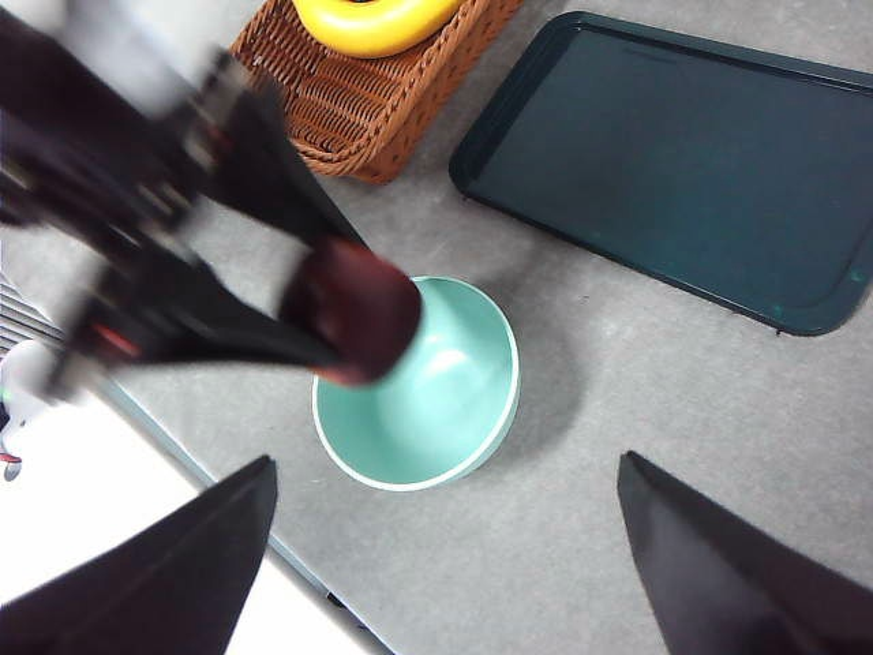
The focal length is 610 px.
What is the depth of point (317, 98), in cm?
52.2
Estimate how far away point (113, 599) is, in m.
0.07
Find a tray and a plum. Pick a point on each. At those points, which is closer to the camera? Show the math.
Tray: at (670, 156), depth ≈ 38.6 cm
Plum: at (356, 311), depth ≈ 23.9 cm
Compare the depths: 23.9 < 38.6
Closer: plum
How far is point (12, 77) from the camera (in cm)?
15.8
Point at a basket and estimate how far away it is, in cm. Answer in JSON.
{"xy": [367, 96], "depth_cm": 49.9}
